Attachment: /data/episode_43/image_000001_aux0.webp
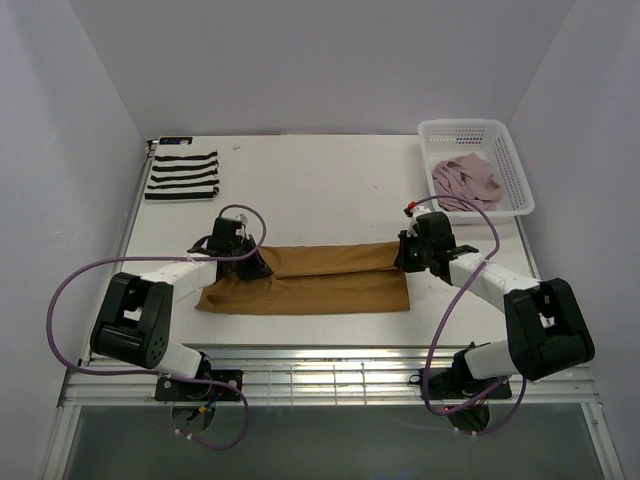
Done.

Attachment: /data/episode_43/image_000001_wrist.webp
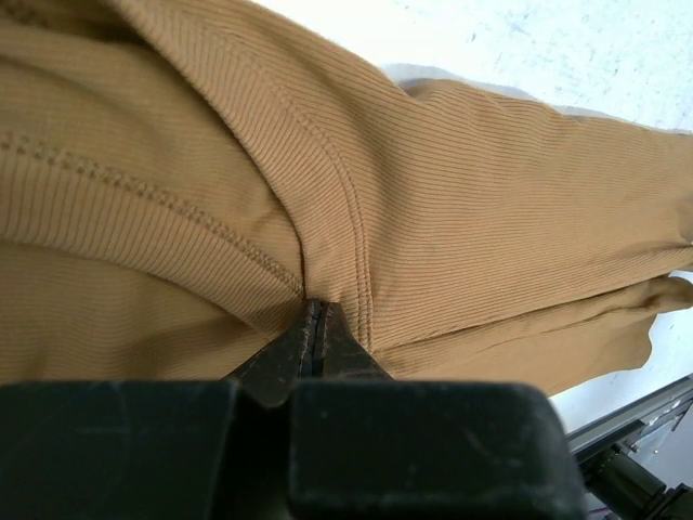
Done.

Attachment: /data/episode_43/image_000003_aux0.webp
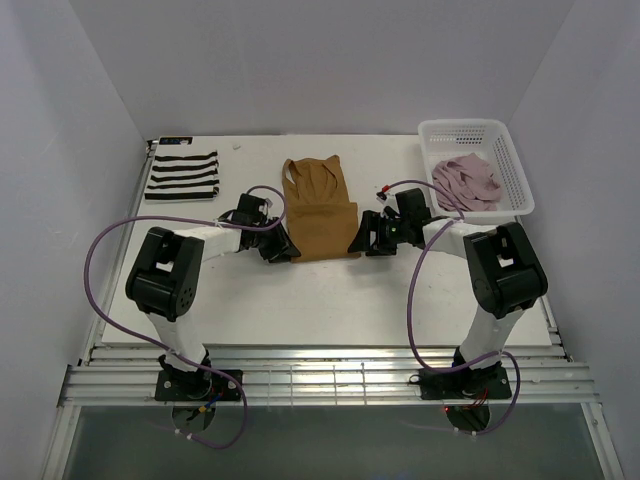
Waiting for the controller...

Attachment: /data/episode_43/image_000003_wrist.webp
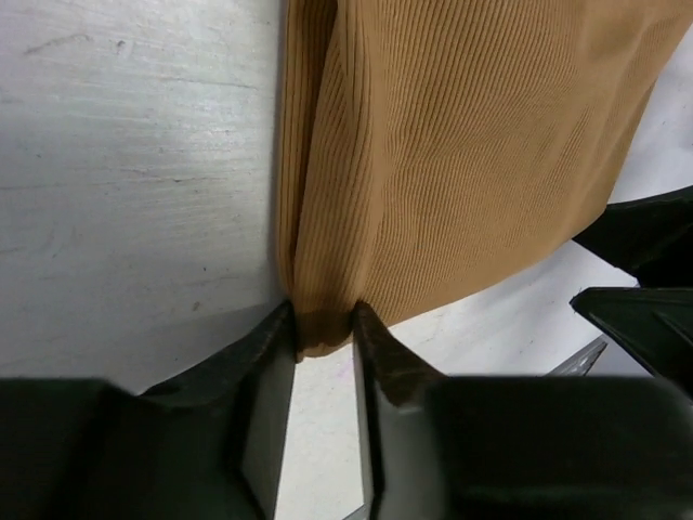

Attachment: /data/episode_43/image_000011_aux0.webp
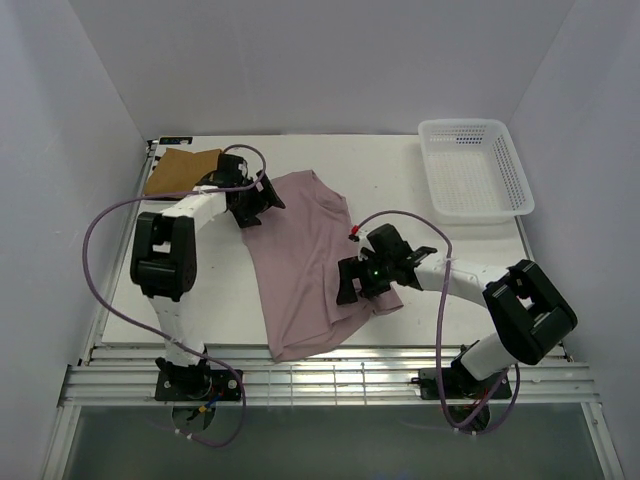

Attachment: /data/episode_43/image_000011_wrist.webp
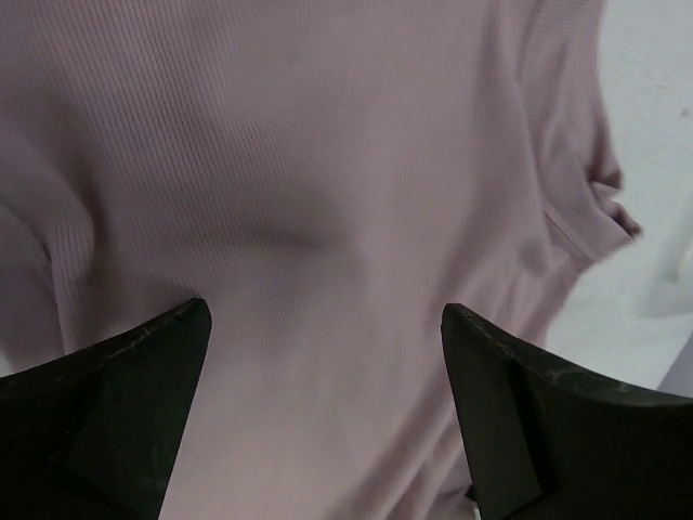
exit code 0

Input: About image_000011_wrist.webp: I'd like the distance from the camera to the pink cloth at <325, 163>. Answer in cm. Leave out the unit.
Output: 16.4
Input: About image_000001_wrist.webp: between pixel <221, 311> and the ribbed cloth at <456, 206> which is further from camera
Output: ribbed cloth at <456, 206>
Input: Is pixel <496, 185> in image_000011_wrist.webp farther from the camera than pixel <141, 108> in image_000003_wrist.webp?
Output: yes
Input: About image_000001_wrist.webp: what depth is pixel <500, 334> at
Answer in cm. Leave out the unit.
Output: 23.4
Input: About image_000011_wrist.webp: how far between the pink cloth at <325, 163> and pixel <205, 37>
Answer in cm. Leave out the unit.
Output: 5.9
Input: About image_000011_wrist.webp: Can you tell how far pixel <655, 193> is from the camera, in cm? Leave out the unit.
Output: 36.0
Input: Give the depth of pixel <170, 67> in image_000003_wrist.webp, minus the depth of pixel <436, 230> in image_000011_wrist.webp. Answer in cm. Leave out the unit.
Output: -13.9
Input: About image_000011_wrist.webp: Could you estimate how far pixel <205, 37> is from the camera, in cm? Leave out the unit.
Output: 12.7
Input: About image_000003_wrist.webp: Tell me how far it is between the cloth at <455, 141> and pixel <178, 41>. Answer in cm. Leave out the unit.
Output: 8.9
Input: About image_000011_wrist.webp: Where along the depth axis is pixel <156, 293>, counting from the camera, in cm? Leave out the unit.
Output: 15.1
